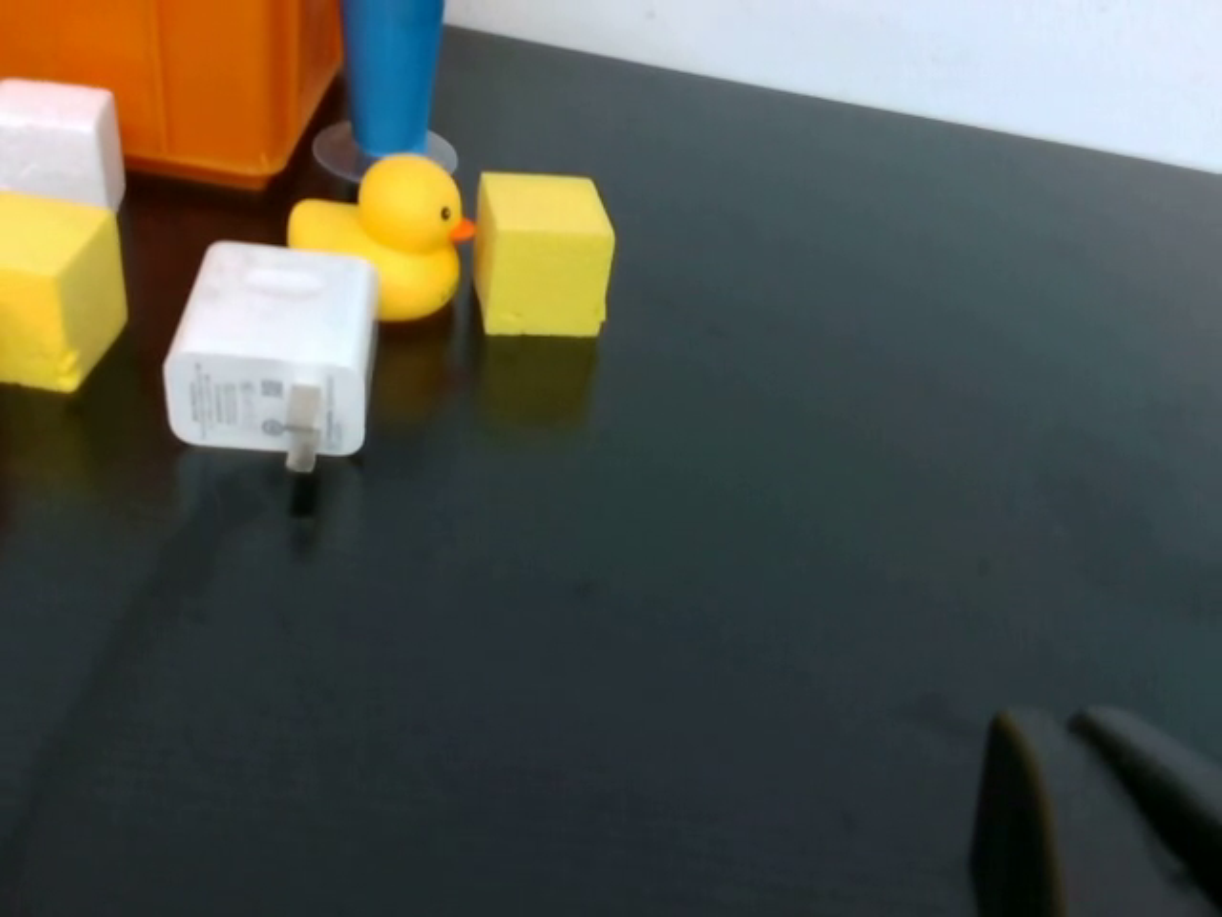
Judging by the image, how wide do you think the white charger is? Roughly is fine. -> 48 mm
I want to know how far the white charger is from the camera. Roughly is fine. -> 297 mm
